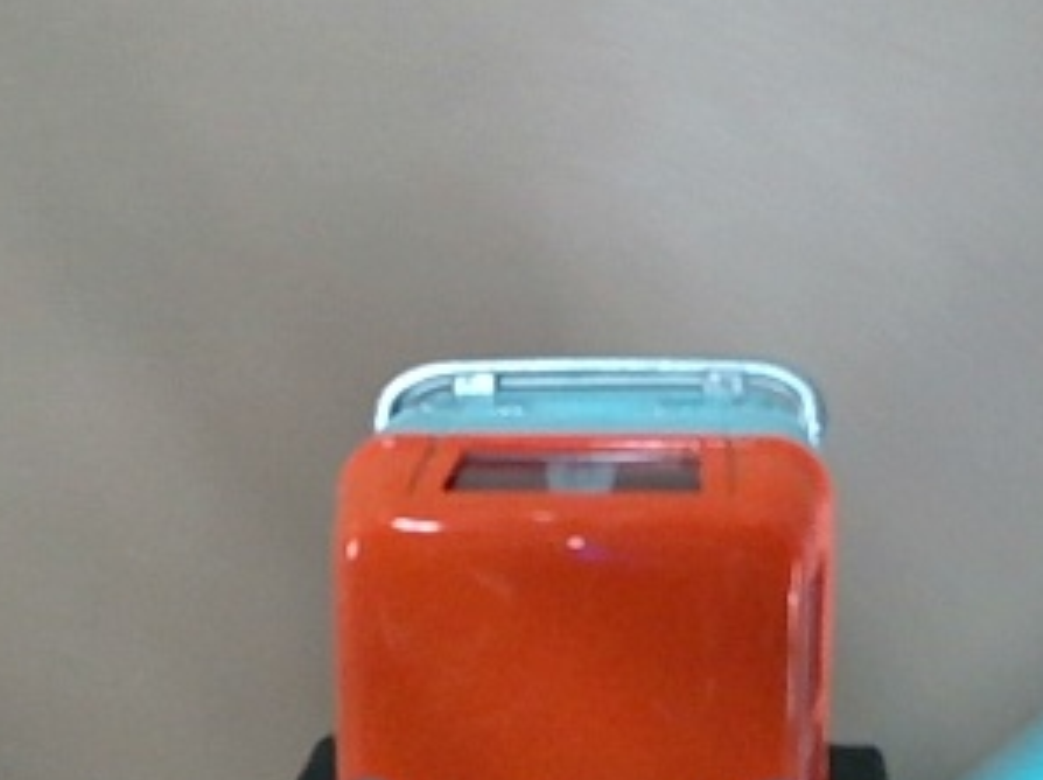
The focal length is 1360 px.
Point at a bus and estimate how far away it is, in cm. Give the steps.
Position in the image: (575, 540)
Opposite edges: (341, 760), (827, 760)
Size in pixels = 827 - 341 = 486 px
Actual size ≈ 4.4 cm
Depth = focal length · actual size / size in pixels = 1360 · 4.4 / 486 = 12.3 cm
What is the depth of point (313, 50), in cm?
31.8
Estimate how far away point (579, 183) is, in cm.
32.3
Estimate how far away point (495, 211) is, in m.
0.32
